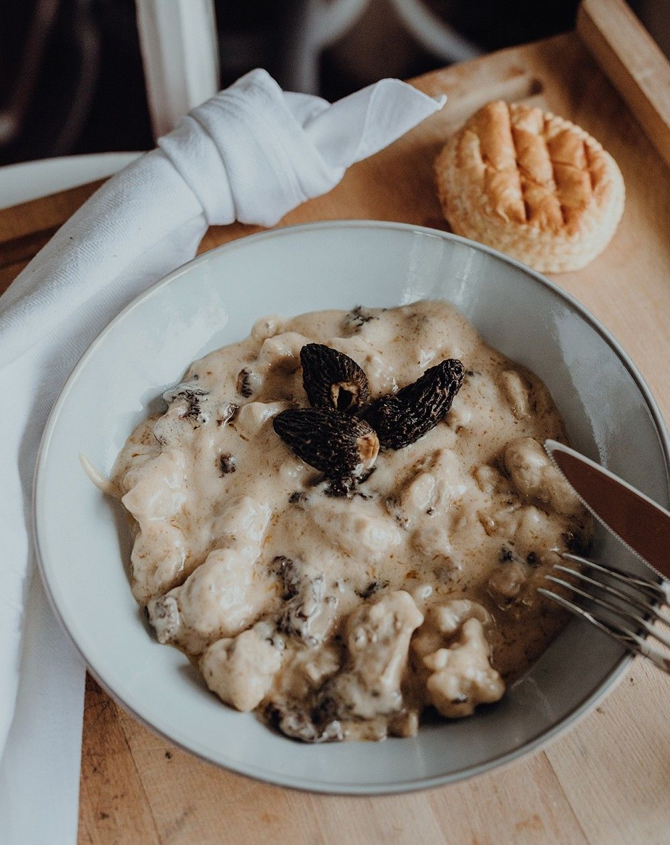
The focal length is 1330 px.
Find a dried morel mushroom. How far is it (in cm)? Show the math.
Location: (328, 440)
Endpoints: (273, 419), (376, 457)
Apparent span = sqrt((376 - 273)^2 + (457 - 419)^2) = 110 px
Actual span: about 3.9 cm
Distance = focal length * actual span / apparent span = 1330 * 3.9 / 110 = 47.2 cm
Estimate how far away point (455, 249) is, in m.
0.52
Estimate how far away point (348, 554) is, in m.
0.47
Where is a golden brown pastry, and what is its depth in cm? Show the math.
Location: (530, 187)
Endpoints: (445, 145), (615, 229)
Apparent span = sqrt((615 - 445)^2 + (229 - 145)^2) = 190 px
Actual span: about 8.0 cm
Distance = focal length * actual span / apparent span = 1330 * 8.0 / 190 = 56.0 cm
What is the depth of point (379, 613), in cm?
45.0
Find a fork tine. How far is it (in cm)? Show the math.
Location: (624, 577)
Endpoints: (562, 552), (669, 595)
Apparent span = sqrt((669 - 562)^2 + (595 - 552)^2) = 115 px
Actual span: about 3.8 cm
Distance = focal length * actual span / apparent span = 1330 * 3.8 / 115 = 43.9 cm
